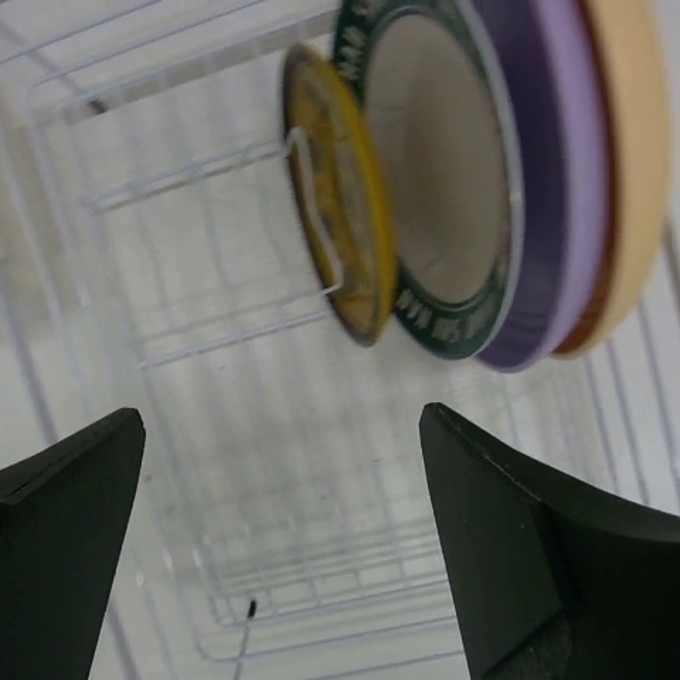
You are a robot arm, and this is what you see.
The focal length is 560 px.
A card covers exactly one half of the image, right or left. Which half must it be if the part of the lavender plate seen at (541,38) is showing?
left
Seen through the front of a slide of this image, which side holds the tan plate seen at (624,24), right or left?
right
